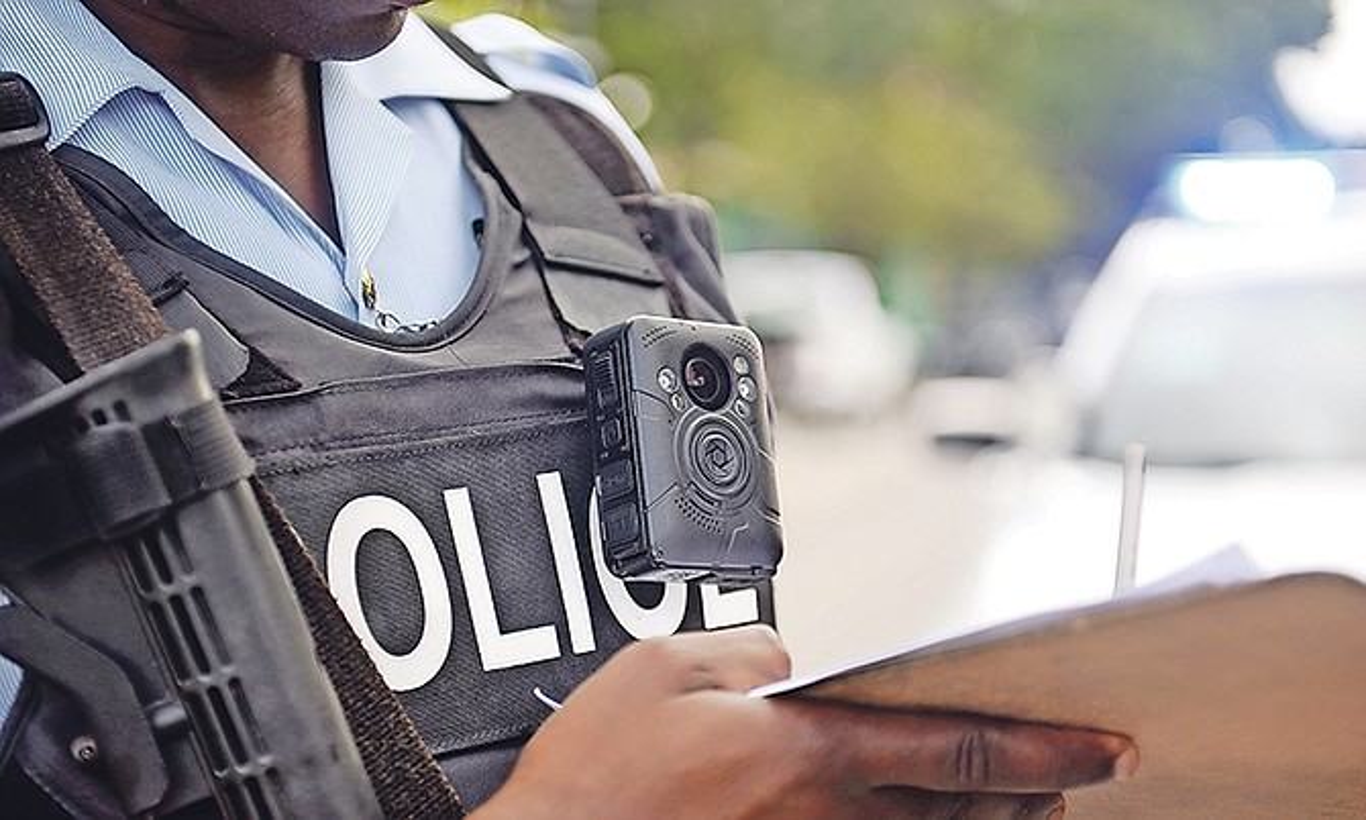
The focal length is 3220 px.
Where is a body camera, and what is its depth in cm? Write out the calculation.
Position in the image: (684, 451)
Edges: (659, 319), (708, 582)
Size in the image = √((708 − 659)² + (582 − 319)²) = 268 px
True size ≈ 8.9 cm
Distance = focal length × true size / size in the image = 3220 × 8.9 / 268 = 106.9 cm
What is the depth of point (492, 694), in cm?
103.9
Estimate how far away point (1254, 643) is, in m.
0.887
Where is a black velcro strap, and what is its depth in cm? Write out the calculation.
Position in the image: (567, 217)
Edges: (492, 103), (639, 311)
Size in the image = √((639 − 492)² + (311 − 103)²) = 255 px
True size ≈ 9.0 cm
Distance = focal length × true size / size in the image = 3220 × 9.0 / 255 = 113.6 cm
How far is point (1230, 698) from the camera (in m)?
0.920
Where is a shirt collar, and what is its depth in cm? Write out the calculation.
Position in the image: (421, 70)
Edges: (327, 64), (510, 92)
Size in the image = √((510 − 327)² + (92 − 64)²) = 185 px
True size ≈ 6.7 cm
Distance = focal length × true size / size in the image = 3220 × 6.7 / 185 = 116.6 cm
